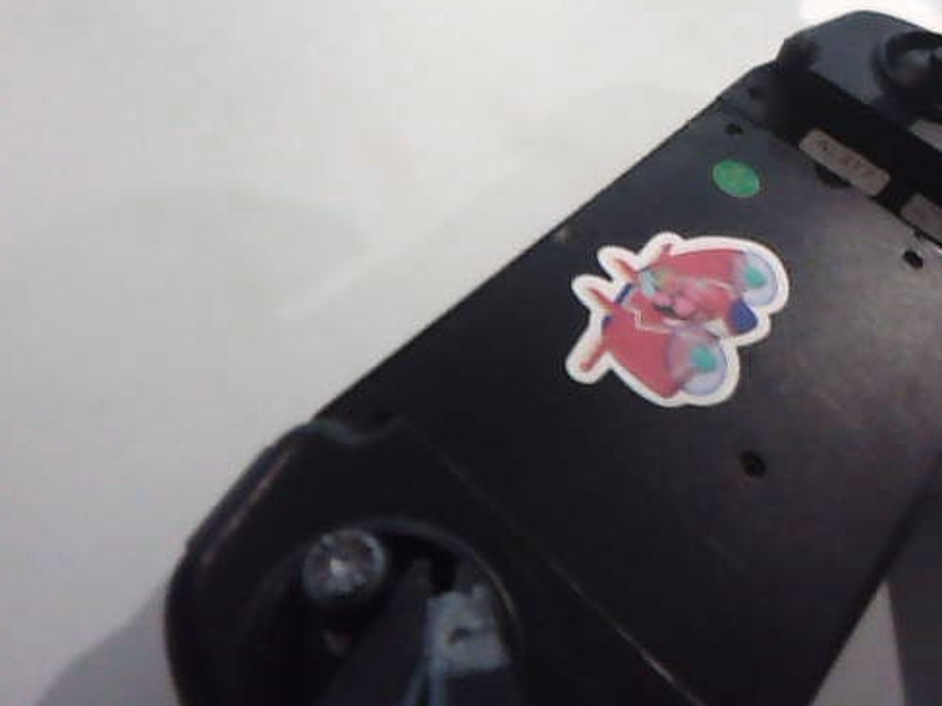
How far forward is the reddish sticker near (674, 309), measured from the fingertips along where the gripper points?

roughly 71 mm

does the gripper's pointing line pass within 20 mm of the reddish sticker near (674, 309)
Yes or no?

no

